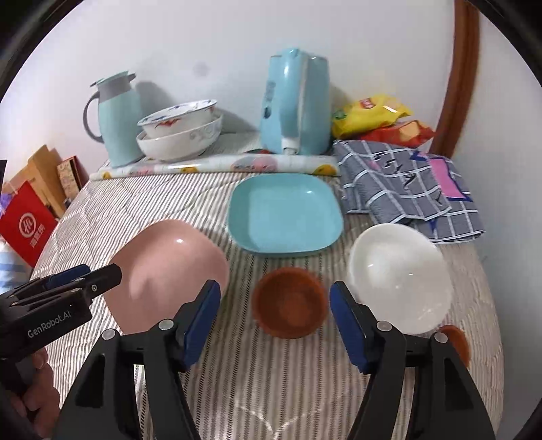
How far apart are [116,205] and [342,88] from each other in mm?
561

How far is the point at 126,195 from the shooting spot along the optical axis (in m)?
0.339

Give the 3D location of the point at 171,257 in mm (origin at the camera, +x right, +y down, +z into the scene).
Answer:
(-129, 33, 236)

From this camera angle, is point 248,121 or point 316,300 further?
point 248,121

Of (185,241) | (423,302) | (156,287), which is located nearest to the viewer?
(423,302)

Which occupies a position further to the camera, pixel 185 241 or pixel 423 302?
pixel 185 241

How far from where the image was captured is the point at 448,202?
262 millimetres

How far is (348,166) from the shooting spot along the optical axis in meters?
0.287

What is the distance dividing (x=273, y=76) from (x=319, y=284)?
1.113 feet

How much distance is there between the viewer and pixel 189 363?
0.202 feet

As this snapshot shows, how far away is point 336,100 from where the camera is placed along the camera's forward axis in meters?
0.418

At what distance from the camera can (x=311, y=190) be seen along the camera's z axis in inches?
11.99

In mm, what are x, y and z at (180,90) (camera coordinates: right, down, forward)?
(-241, -354, 401)

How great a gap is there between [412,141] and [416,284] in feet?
0.817

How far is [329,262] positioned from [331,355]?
11.1 centimetres

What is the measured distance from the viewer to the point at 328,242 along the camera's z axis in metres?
0.244

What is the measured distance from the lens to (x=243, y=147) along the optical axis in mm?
429

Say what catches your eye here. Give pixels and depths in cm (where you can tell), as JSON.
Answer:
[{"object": "blue square plate", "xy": [285, 213], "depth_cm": 28.8}, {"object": "pink plate", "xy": [169, 271], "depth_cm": 22.4}, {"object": "checked cloth", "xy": [407, 183], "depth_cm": 28.4}, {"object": "small brown bowl", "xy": [290, 303], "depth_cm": 20.5}, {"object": "brown saucer", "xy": [456, 342]}, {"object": "white bowl", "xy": [400, 274], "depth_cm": 20.6}]
